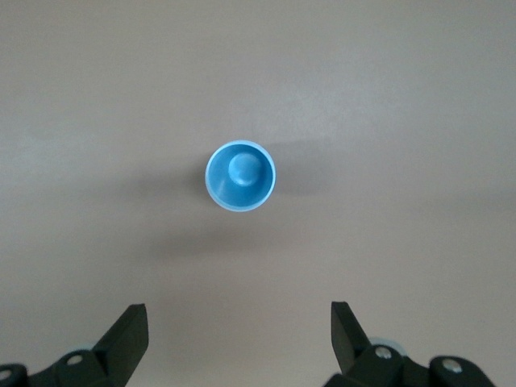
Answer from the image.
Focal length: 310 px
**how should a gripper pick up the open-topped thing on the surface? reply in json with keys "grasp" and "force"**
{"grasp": "open the jaws, lower them around the rim and close on opposite sides", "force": "gentle, so the walls don't get squashed"}

**fingers to the blue cup located at (239, 176) how far
Answer in a sentence.**
It's 30.8 cm.

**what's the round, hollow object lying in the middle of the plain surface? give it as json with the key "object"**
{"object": "cup"}

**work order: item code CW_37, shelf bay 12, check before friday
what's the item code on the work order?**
the item code is CW_37.

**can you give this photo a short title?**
lone cup below an open gripper

